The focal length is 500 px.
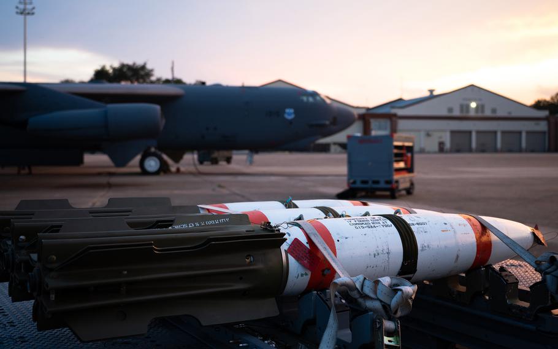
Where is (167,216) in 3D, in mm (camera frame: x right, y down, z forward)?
(-878, 330, 3939)

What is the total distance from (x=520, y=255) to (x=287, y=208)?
2484 millimetres

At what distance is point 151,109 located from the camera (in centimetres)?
1658

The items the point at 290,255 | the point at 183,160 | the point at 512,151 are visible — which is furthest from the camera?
the point at 512,151

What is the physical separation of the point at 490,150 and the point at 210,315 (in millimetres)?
67071

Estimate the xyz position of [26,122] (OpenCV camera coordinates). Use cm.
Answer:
(-861, -177, 1712)

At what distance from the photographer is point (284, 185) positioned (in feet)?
52.2

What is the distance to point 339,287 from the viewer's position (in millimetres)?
3102

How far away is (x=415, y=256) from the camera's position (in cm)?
403

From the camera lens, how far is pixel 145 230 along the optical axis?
10.3 ft

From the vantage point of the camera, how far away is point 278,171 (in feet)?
81.0

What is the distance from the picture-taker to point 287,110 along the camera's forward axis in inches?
785

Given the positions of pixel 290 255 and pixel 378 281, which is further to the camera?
pixel 290 255

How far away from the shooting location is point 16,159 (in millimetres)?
18000

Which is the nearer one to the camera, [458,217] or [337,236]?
[337,236]

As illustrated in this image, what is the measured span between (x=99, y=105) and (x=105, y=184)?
276 cm

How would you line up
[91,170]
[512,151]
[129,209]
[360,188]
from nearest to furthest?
1. [129,209]
2. [360,188]
3. [91,170]
4. [512,151]

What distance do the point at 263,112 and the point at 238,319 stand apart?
16.9m

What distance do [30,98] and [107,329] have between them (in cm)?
1639

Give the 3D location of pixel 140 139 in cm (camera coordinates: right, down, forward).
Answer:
(-476, -121, 1727)

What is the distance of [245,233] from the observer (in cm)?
321

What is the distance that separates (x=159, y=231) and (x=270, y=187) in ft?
39.2

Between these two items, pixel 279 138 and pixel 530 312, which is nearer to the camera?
pixel 530 312
